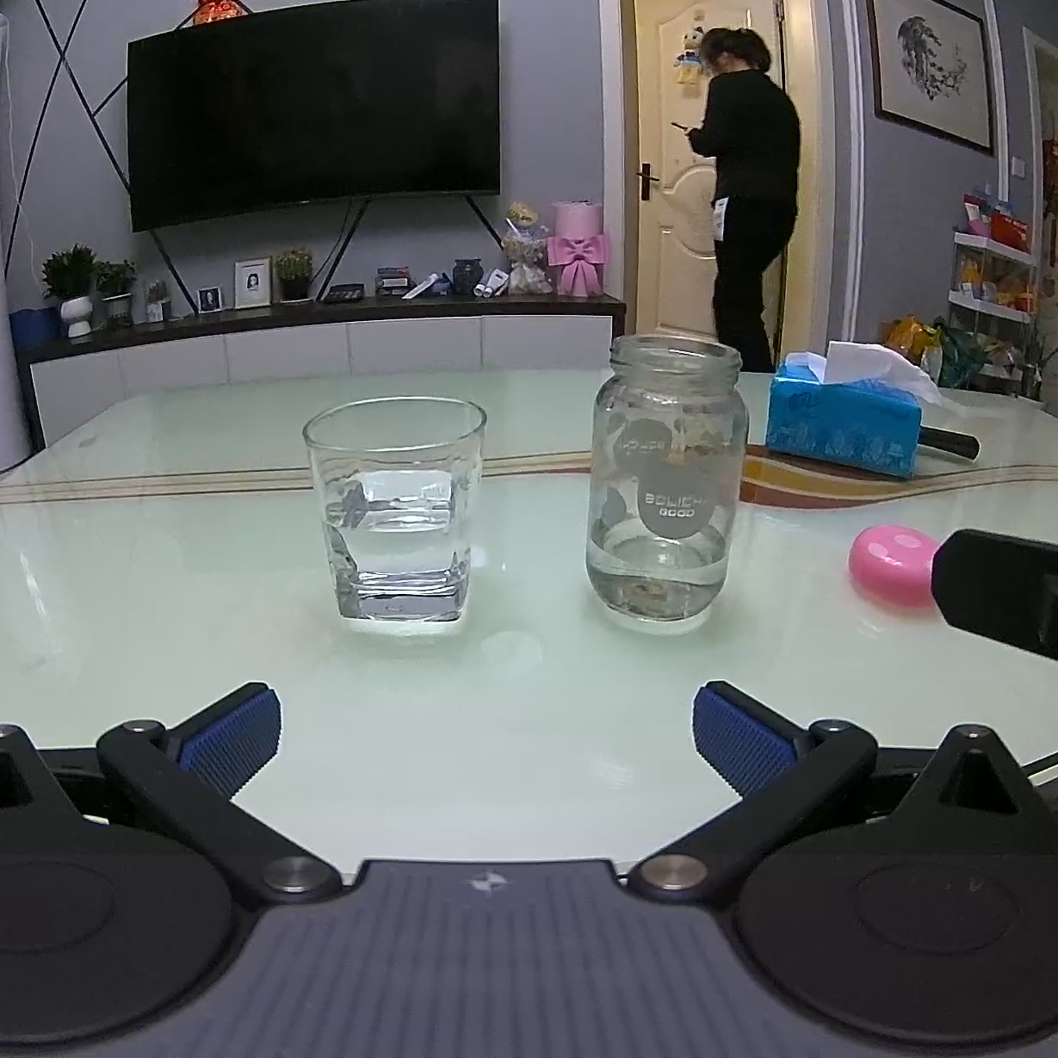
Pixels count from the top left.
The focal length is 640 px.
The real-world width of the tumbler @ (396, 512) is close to 6.2 cm.
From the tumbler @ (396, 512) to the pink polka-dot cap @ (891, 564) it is 24.6 cm.
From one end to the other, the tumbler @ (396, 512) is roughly 10.1 cm.
